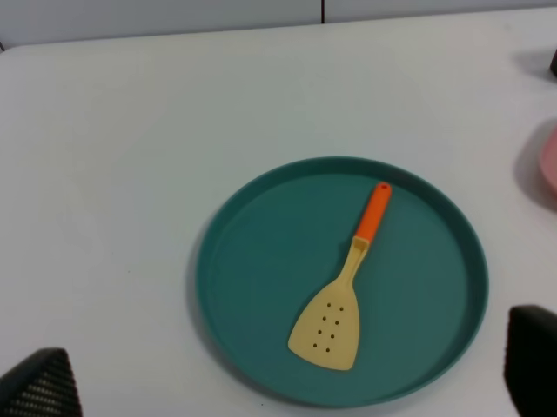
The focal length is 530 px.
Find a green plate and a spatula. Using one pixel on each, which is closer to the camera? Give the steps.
Green plate: pixel (275, 245), depth ≈ 44.7 cm
Spatula: pixel (324, 339), depth ≈ 38.6 cm
Compare the depths: 38.6 < 44.7
Answer: spatula
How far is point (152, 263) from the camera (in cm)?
44.6
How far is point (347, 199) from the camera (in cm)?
47.6
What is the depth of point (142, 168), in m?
0.52
